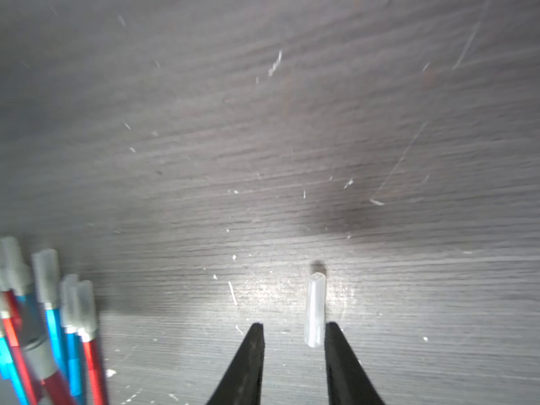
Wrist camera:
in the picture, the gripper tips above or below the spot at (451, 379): Above.
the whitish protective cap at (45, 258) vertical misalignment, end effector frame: 4 cm down.
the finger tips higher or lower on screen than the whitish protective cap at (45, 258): Lower.
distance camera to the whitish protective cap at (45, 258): 19 cm.
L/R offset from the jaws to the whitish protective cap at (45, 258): 22 cm left.
